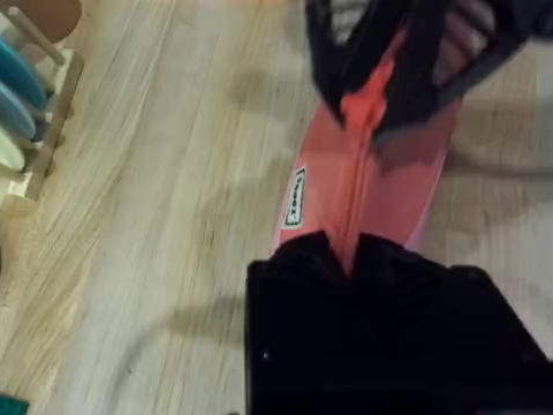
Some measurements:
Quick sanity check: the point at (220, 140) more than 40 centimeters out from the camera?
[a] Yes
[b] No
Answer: [b]
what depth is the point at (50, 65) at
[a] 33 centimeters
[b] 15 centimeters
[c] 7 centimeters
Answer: [a]
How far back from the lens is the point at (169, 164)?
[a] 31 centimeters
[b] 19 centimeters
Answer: [a]
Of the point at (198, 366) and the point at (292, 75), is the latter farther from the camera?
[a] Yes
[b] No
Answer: [a]
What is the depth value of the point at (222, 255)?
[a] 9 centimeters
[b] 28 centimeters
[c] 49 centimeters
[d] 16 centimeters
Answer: [b]
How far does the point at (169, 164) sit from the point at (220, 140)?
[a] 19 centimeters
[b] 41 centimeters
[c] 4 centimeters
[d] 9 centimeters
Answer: [c]
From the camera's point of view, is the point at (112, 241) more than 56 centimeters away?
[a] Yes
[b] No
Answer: [b]
